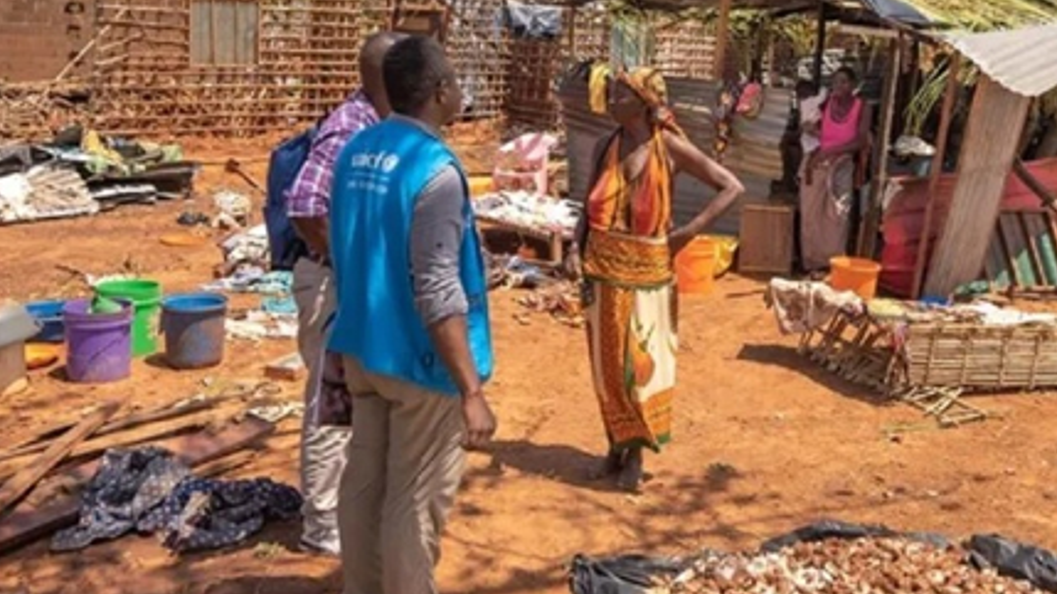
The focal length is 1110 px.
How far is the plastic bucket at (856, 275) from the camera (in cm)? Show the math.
Endpoints: (828, 271), (878, 281)
True size ≈ 34.7 cm
Apparent size = √((878 - 828)² + (281 - 271)²) = 51 px
Distance from the camera = focal length · true size / apparent size = 1110 · 34.7 / 51 = 755.2 cm
